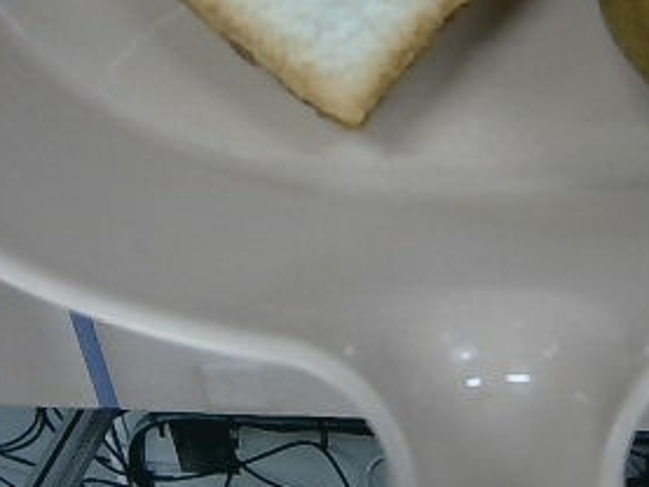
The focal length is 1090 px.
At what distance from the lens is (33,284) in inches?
5.44

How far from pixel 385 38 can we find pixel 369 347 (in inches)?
2.65

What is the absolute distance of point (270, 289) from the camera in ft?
0.465

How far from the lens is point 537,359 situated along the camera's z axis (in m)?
0.129

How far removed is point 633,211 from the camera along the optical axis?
0.162m

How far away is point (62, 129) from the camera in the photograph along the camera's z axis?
0.164 meters

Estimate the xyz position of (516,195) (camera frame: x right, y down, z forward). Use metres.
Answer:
(0.031, -0.008, 0.172)

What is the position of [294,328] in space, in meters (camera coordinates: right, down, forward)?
(-0.004, 0.010, 0.132)

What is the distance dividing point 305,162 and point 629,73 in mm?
57

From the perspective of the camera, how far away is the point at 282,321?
13.4cm

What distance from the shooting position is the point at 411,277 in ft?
0.484

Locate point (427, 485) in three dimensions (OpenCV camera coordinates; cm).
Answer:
(1.2, 2.9, 13.0)

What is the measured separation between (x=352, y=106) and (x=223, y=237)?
3.8cm

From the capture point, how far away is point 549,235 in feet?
0.517

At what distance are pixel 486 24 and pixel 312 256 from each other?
0.202ft

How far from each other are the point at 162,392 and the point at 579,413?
39.0 cm

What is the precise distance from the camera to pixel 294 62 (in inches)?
7.10
